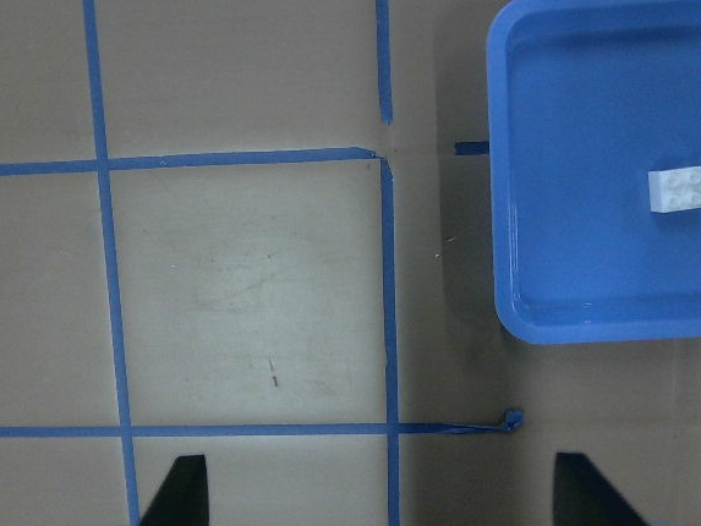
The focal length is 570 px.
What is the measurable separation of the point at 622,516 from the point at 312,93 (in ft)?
1.328

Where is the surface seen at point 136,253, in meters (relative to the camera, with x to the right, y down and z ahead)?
(-0.185, -0.008, 0.488)

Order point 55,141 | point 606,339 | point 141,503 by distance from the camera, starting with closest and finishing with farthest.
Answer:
point 606,339
point 55,141
point 141,503

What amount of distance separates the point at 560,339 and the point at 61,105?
45.2cm

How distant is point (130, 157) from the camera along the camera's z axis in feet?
1.562

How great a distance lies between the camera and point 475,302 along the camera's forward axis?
0.480 meters

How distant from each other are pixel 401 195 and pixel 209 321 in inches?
7.80

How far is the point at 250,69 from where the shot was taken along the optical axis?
0.462 meters

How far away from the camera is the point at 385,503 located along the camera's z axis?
0.510 meters

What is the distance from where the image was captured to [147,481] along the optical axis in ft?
1.698

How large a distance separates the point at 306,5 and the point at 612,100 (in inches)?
10.02

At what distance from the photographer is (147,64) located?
46.5 cm

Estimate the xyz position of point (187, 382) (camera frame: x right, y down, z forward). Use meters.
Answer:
(-0.144, 0.106, 0.502)

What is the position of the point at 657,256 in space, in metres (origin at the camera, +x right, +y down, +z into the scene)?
(0.250, -0.006, 0.466)

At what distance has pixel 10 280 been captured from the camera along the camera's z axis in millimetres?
496

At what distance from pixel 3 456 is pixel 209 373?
0.215 metres

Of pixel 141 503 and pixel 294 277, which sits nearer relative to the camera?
pixel 294 277

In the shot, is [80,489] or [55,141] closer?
[55,141]

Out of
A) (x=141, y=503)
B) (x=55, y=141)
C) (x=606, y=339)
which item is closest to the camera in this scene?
(x=606, y=339)

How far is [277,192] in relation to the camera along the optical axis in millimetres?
475

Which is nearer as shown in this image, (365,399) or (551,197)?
(551,197)

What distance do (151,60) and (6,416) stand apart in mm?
347

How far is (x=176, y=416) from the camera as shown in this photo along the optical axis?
507 millimetres
